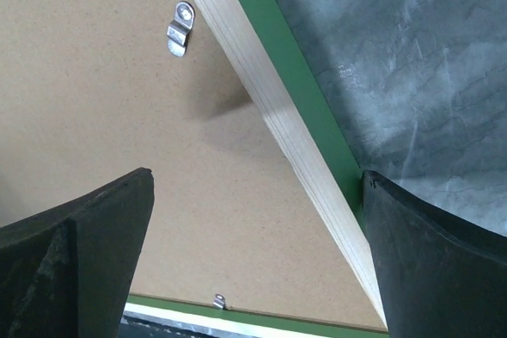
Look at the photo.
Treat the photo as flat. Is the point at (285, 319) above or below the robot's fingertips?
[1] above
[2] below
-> 2
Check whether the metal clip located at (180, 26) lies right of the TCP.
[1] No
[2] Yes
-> 1
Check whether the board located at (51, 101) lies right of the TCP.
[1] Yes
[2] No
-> 2
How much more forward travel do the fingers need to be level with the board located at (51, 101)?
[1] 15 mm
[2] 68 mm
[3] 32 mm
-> 2
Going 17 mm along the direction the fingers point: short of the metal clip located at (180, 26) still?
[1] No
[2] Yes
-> 2
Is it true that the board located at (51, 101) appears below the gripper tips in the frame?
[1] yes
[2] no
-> 2
